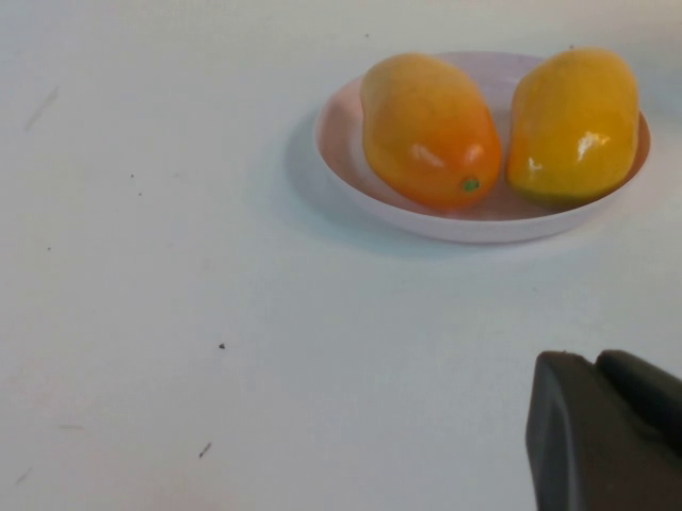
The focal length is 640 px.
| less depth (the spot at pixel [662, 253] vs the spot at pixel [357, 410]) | the spot at pixel [357, 410] |
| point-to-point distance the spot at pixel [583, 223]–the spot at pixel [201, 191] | 21 cm |
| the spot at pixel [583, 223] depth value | 33 cm |
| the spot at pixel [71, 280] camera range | 33 cm |
